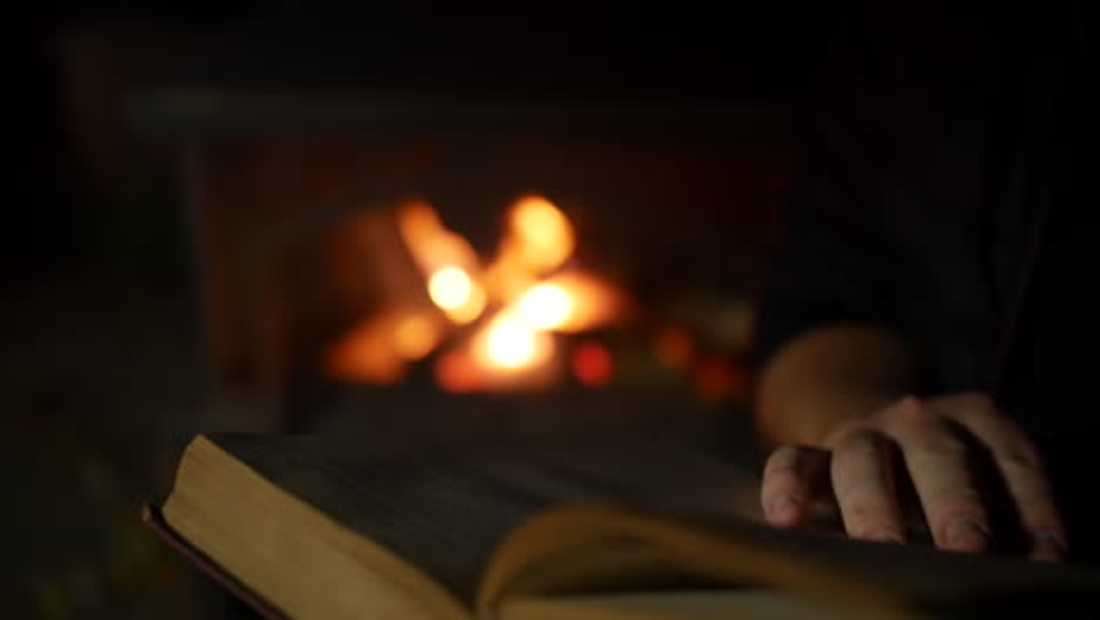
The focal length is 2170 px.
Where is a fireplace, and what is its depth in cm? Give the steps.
Pixel: (468, 243)
Opposite edges: (196, 238), (765, 252)
Apparent size = sqrt((765 - 196)**2 + (252 - 238)**2) = 569 px
Physical size ~ 65.0 cm
Depth = focal length * physical size / apparent size = 2170 * 65.0 / 569 = 247.9 cm
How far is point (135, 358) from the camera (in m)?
3.364
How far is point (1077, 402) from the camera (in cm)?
123.5
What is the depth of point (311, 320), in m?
2.818
